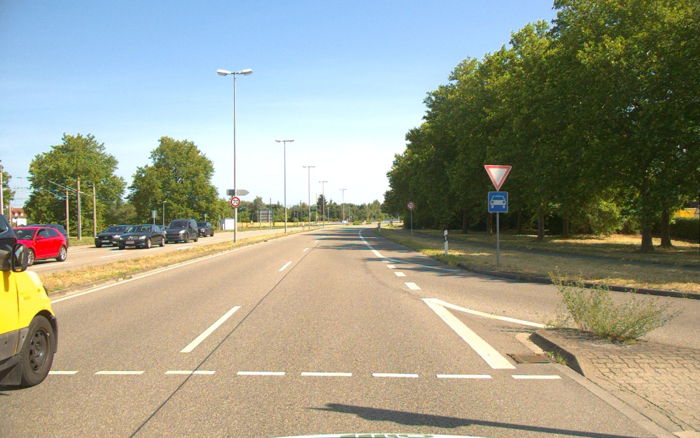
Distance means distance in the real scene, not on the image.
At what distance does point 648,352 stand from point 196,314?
668cm

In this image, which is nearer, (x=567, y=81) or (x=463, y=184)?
(x=567, y=81)

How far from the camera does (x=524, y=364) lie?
21.1 ft

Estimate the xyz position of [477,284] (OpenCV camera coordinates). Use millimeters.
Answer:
(2964, 1599, 14333)

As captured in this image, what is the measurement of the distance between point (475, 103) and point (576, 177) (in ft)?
58.2

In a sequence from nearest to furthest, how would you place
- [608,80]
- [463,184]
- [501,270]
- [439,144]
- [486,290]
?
[486,290] < [501,270] < [608,80] < [463,184] < [439,144]

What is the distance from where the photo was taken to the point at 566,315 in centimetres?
818

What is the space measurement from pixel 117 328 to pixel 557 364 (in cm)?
605

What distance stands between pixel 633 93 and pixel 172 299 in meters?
24.1

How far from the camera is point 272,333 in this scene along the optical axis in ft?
26.3

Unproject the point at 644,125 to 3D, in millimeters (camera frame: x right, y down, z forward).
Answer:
(13192, -3902, 26929)

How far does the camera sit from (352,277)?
16.1 metres

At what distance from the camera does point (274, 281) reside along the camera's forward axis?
49.4ft

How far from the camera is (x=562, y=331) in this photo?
25.1 ft

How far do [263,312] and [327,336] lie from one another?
243 centimetres

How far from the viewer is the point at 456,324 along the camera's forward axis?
883cm

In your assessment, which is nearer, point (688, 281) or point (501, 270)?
point (688, 281)

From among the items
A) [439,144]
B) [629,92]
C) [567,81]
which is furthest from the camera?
[439,144]

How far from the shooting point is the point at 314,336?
25.4ft

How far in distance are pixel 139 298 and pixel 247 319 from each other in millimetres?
3626

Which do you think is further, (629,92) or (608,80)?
(608,80)

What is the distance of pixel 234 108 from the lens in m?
36.5

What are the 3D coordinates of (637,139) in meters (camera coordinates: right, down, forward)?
(13.70, -3.52, 28.62)
